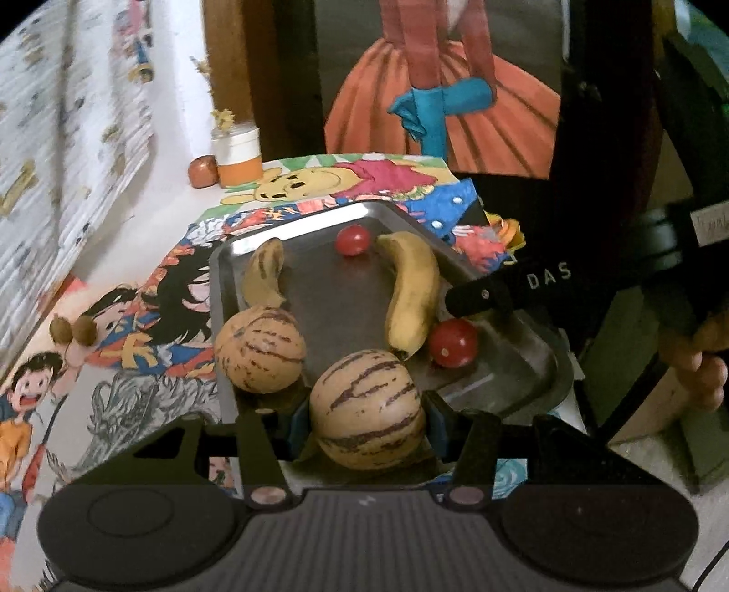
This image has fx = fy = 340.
Prompt: If I'm looking through this camera, how far away is the orange-and-white jar?
Response: around 464 millimeters

Prompt: If I'm looking through this camera, how far away is the striped melon at [368, 418]?
Response: around 121 millimeters

Prompt: If I'm looking through this camera, how far away is the metal tray?
Response: around 192 millimeters

